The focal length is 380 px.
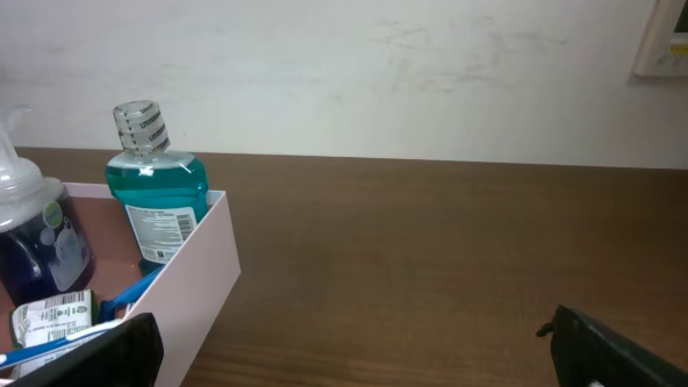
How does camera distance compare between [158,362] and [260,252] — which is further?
[260,252]

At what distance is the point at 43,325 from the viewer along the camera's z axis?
26.9cm

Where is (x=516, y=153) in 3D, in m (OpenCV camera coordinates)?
(0.273, -0.062, 0.595)

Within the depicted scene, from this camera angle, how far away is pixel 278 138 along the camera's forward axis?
0.633 meters

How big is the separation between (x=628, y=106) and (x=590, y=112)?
0.049m

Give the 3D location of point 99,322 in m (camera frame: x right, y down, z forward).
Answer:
(-0.192, 0.101, 0.291)

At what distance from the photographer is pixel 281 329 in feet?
1.021

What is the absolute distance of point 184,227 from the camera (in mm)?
302

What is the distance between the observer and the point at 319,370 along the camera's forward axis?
277 mm

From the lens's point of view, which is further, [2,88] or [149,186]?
[2,88]

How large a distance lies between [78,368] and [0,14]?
2.580 feet

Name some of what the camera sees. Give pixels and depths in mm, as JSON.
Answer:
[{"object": "white wall fixture", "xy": [682, 34], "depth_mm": 483}]

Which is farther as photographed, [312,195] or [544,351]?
[312,195]

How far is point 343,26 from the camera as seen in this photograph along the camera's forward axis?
53.7 cm

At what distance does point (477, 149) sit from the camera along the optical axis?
23.58 inches

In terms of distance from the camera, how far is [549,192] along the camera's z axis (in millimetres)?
518

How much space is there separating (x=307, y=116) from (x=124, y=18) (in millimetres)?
313

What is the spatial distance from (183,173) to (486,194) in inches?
15.36
